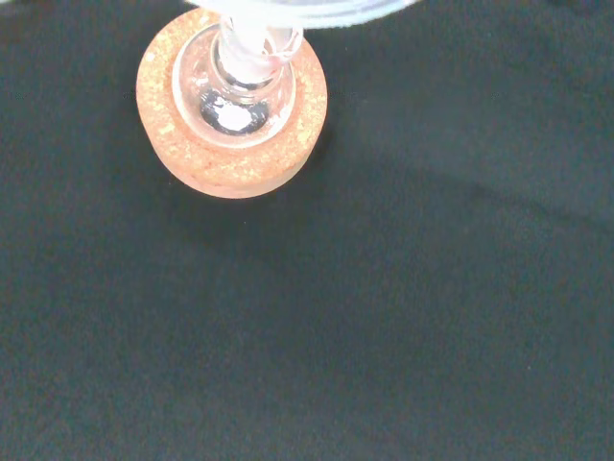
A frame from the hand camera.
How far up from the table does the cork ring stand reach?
It stands 30 mm high.

